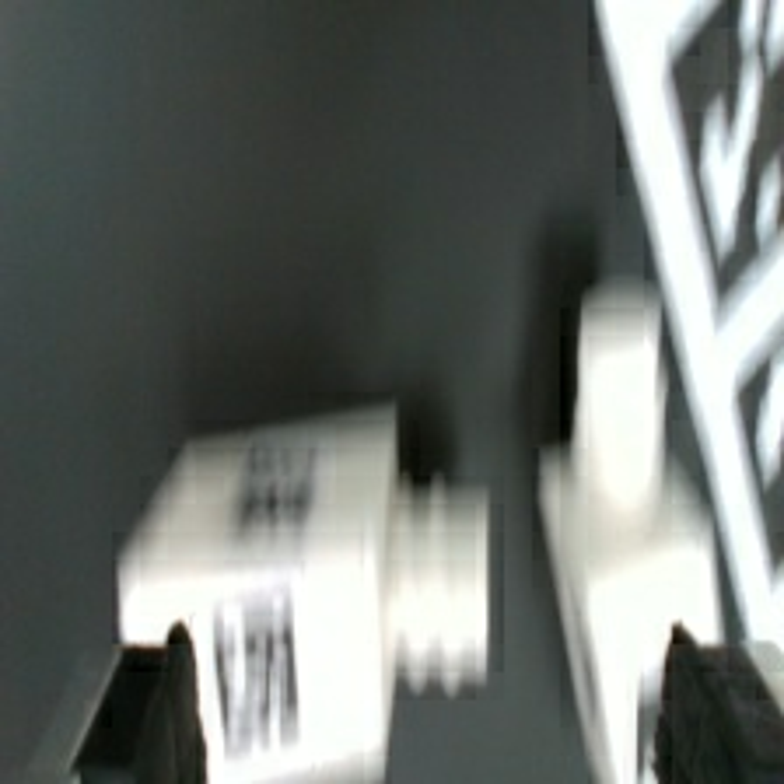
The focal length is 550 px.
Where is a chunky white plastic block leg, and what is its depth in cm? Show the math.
Position in the image: (299, 565)
Endpoints: (120, 596), (484, 596)
Size in the image = 484 - 120 = 364 px
Real size ≈ 9.2 cm
Distance = focal length × real size / size in the image = 550 × 9.2 / 364 = 13.9 cm
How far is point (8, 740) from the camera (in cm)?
17.9
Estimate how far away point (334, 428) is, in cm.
17.0
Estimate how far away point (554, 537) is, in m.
0.178
